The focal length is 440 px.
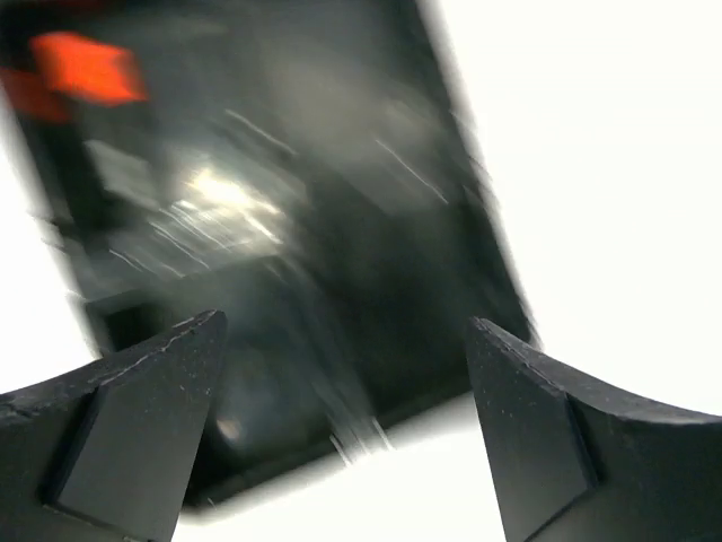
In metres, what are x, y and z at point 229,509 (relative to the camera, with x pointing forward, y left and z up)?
(0.329, 0.098, -0.175)

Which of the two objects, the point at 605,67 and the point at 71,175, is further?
the point at 605,67

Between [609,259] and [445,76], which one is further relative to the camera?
[609,259]

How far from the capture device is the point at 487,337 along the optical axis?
125 mm

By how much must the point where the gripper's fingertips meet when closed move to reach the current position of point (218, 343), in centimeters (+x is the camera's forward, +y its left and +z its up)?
(-0.2, 4.1, -0.6)

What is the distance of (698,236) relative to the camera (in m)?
0.366

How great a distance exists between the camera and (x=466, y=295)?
13.44 inches

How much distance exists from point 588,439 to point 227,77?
1.041 ft

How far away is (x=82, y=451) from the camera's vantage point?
76mm

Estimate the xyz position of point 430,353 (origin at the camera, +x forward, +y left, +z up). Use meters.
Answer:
(0.340, -0.053, -0.060)

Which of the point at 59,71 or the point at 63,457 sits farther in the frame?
the point at 59,71

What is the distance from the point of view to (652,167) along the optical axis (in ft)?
1.170

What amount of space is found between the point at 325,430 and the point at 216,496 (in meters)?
0.093

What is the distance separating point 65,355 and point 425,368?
0.850ft

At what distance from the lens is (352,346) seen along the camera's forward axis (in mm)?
332

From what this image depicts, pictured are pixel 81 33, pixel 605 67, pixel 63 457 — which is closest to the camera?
pixel 63 457

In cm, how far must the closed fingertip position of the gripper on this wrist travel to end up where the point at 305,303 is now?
17.9

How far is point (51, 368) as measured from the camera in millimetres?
306

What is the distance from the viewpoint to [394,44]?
1.056ft

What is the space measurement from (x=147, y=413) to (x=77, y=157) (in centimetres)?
27.0

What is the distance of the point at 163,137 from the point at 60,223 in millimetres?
91

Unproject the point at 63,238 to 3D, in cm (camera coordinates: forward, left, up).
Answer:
(30.1, 20.4, 2.5)

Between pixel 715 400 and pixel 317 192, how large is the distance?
14.99 inches

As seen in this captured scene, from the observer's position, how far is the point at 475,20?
330mm

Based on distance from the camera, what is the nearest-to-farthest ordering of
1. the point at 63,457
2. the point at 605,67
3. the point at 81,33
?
the point at 63,457 → the point at 81,33 → the point at 605,67

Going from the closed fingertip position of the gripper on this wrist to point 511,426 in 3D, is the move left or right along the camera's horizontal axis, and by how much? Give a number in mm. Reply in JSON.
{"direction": "right", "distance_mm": 42}

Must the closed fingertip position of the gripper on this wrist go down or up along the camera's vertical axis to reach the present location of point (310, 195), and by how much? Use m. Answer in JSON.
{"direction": "up", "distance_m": 0.074}
